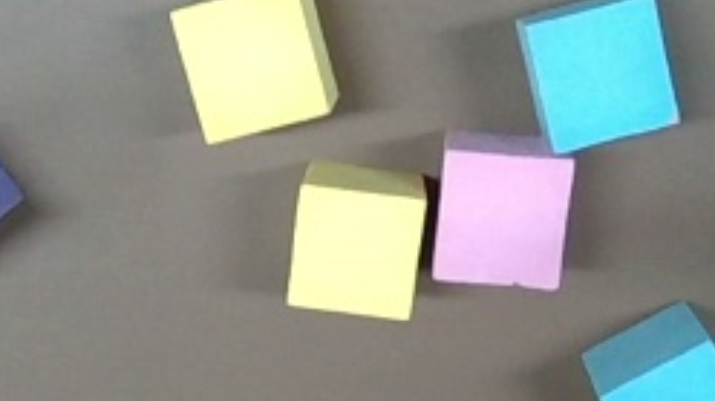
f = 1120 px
<question>how far away is the pink block at pixel (x=500, y=232) from the yellow block at pixel (x=258, y=64)
(A) 6.7 centimeters
(B) 13.7 centimeters</question>
<answer>B</answer>
<question>Does the width of the light blue block at pixel (x=598, y=59) exceed 8.6 centimeters?
(A) Yes
(B) No</question>
<answer>B</answer>
<question>the pink block at pixel (x=500, y=232) broader than 3 centimeters
(A) No
(B) Yes</question>
<answer>B</answer>
<question>what depth is the pink block at pixel (x=500, y=232) at
(A) 114.5 centimeters
(B) 52.6 centimeters</question>
<answer>B</answer>
<question>Range to the yellow block at pixel (x=258, y=64)?
(A) 219.9 centimeters
(B) 83.3 centimeters
(C) 51.3 centimeters
(D) 135.4 centimeters</question>
<answer>C</answer>
